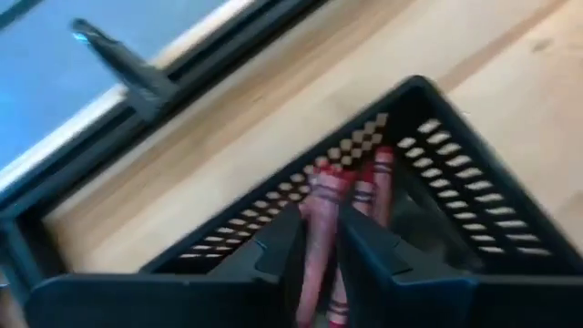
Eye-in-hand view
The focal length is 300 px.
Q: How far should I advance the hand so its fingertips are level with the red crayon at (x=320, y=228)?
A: Estimated 3.4 cm.
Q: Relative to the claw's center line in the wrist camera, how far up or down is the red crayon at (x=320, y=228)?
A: A correction of 2.5 cm down.
